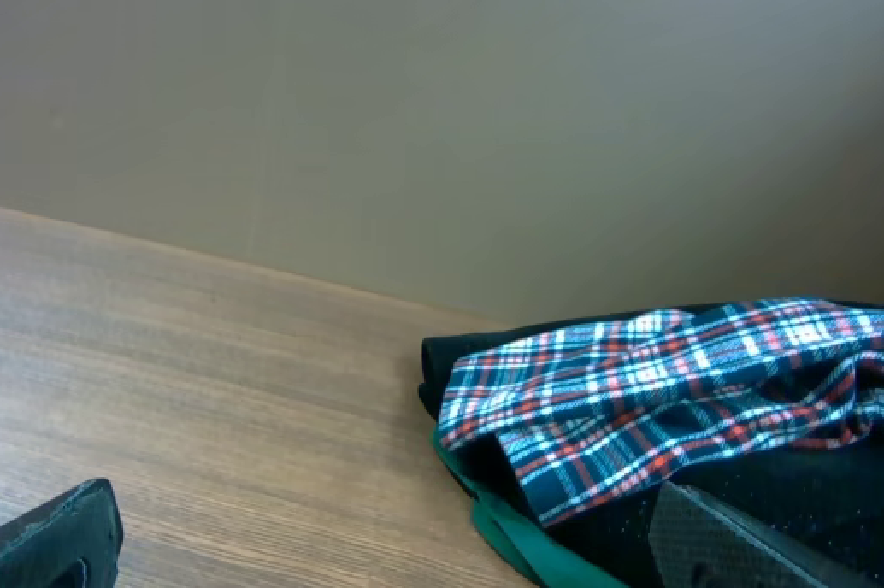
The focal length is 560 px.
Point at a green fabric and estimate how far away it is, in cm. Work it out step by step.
Pixel: (517, 546)
Opposite edges: (508, 561), (535, 526)
Apparent span = sqrt((535 - 508)^2 + (561 - 526)^2) = 44 px
Actual span: about 2.6 cm
Distance = focal length * actual span / apparent span = 560 * 2.6 / 44 = 33.1 cm
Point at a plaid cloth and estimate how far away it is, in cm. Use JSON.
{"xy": [612, 402], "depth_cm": 31.8}
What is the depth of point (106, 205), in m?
0.630
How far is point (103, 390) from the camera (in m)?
0.393
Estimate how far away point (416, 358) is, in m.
0.521
